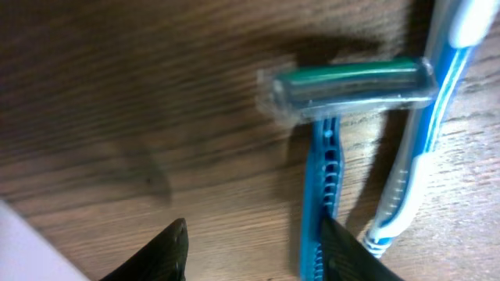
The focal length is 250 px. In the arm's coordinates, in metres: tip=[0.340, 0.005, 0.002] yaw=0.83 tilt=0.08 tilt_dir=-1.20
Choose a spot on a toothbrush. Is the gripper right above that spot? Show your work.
Toothbrush: pixel (462, 18)
Spot straight below the gripper: (248, 208)
Gap right in the picture: about 0.054 m
Gap up in the picture: about 0.073 m
Picture right, in the arm's axes = (cos(yaw), sin(yaw)) = (cos(0.83), sin(0.83)) = (0.675, 0.738)
Picture up, in the arm's axes = (-sin(yaw), cos(yaw)) = (-0.738, 0.675)
Move = gap right * picture right + gap up * picture up = 0.054 * (0.675, 0.738) + 0.073 * (-0.738, 0.675) = (-0.017, 0.089) m
Target = tip + move = (0.340, 0.005) + (-0.017, 0.089) = (0.323, 0.094) m
Distance to move = sqrt((-0.017)^2 + 0.089^2) = 0.091 m
Lined up (within 0.02 m)? 0.091 >= 0.02, so no
